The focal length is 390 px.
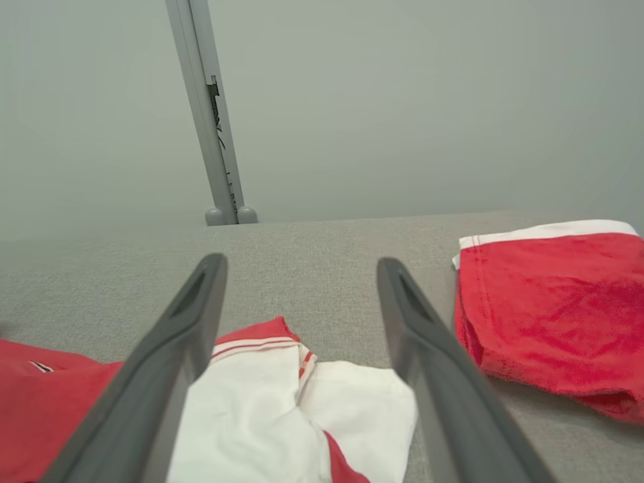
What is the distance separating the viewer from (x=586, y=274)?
11.02 inches

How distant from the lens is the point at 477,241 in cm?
34.9

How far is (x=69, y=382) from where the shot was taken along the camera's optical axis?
0.228 meters

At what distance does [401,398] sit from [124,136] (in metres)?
0.730

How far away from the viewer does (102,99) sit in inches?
27.65

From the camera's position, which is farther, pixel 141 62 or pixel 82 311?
pixel 141 62

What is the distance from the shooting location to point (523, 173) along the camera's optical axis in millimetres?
738

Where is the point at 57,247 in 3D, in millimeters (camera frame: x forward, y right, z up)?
(473, -339, -8)

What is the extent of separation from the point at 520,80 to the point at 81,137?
820mm

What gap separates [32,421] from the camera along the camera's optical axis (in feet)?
0.713

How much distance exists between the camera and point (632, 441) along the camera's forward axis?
0.225m

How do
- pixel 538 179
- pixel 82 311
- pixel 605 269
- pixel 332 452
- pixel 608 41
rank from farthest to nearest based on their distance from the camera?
pixel 538 179 → pixel 608 41 → pixel 82 311 → pixel 605 269 → pixel 332 452

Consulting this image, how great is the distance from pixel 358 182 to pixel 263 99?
0.238m

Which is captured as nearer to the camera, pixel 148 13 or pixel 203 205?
pixel 148 13

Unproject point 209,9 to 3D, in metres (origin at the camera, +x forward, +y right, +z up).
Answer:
(0.617, -0.185, 0.380)

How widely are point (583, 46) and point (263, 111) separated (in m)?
0.538

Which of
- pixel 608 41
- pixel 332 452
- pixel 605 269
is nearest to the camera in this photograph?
pixel 332 452

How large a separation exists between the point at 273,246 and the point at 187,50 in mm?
438

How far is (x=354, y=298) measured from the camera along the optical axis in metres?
0.340

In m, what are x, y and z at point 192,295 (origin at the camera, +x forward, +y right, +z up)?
(0.090, -0.031, -0.013)

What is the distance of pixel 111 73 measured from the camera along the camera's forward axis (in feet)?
2.216

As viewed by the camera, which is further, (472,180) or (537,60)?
(472,180)

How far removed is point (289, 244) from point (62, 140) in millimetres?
615
